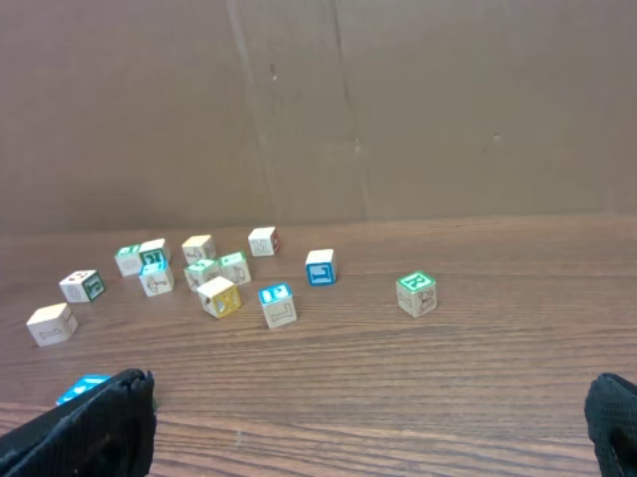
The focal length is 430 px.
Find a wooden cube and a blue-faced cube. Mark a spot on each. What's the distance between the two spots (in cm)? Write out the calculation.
Wooden cube: at (51, 323), depth ≈ 44.8 cm
Blue-faced cube: at (275, 296), depth ≈ 43.4 cm
Offset across the image ≈ 24.2 cm
Depth offset = 44.8 - 43.4 = 1.4 cm
Total distance = √(offset across the image² + depth offset²) = √(24.2² + 1.4²) = 24.2 cm
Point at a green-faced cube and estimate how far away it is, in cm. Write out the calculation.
Position in the image: (417, 285)
Edges: (414, 272), (418, 315)
Apparent span = √((418 - 414)² + (315 - 272)²) = 43 px
True span ≈ 4.3 cm
Depth = focal length × true span / apparent span = 430 × 4.3 / 43 = 43.0 cm
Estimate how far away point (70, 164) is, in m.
0.739
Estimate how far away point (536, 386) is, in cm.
32.8
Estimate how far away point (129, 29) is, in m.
0.599
